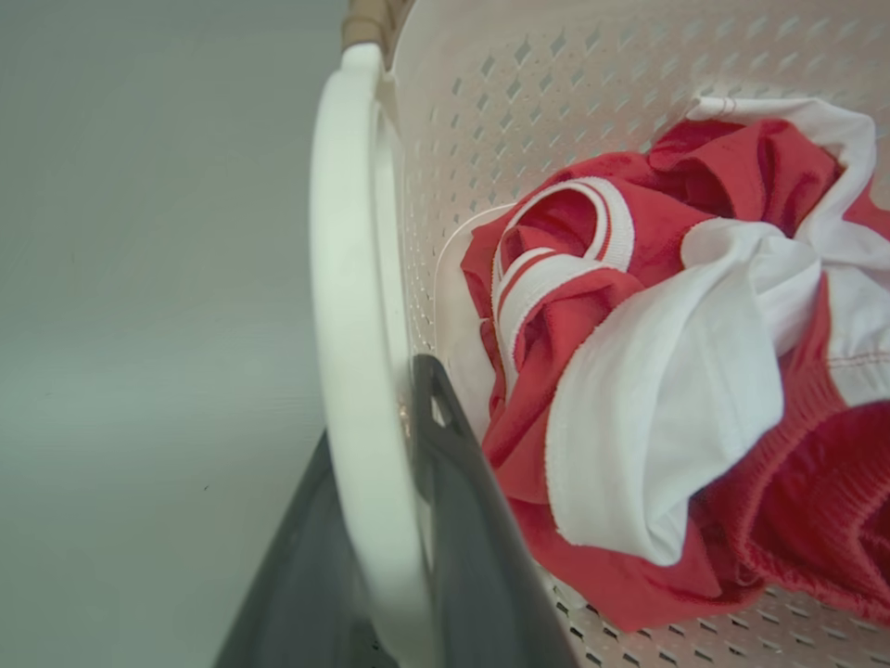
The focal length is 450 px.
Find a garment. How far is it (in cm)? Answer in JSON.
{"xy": [589, 304], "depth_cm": 15.0}
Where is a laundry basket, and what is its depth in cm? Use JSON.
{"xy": [510, 63], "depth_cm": 16.6}
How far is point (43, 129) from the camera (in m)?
0.376
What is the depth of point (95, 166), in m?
0.376
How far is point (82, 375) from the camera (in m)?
0.347
